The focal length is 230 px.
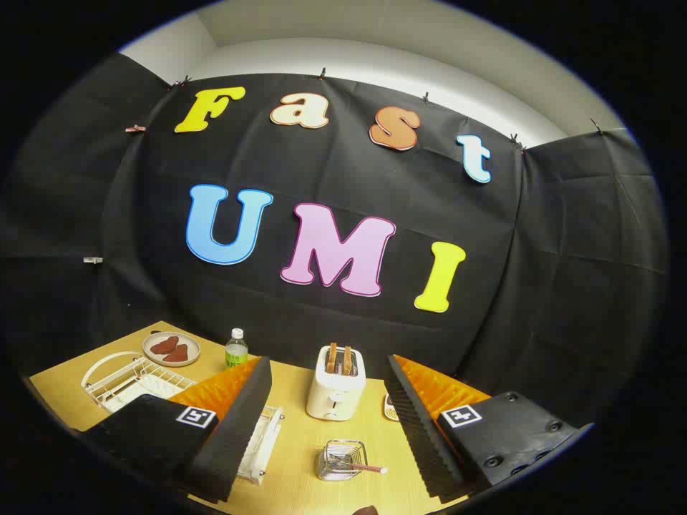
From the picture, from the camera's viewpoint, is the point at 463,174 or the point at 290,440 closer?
the point at 290,440

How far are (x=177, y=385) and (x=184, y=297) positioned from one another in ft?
1.394

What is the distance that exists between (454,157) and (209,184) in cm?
97.0

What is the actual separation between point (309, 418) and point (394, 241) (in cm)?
68.0

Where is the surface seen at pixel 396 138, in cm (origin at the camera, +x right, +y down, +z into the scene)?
(21.2, -54.0, 79.8)

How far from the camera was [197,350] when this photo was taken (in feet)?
1.894

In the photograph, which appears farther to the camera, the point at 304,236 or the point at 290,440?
the point at 304,236

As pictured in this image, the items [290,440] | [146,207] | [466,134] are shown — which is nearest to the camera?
[290,440]

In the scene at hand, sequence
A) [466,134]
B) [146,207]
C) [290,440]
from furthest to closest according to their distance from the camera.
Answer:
[466,134] > [146,207] > [290,440]

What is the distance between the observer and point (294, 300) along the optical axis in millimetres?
765

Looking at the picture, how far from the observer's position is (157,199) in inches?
27.03

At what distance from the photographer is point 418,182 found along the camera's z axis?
2.647 feet

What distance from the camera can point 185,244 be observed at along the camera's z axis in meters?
0.711

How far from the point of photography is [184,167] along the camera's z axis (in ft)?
2.284

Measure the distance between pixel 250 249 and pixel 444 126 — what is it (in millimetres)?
996

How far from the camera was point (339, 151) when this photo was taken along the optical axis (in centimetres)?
76.9

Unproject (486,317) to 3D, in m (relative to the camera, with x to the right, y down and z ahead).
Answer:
(0.644, 0.296, 0.873)

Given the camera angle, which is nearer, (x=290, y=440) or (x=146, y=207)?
(x=290, y=440)

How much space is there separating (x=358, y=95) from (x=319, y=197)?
593 millimetres

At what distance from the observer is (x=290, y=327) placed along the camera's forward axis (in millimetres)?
768

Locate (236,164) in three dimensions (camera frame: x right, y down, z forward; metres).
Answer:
(-0.381, -0.391, 0.725)

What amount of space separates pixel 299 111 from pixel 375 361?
1.167m

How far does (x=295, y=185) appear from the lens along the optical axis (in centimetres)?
75.4
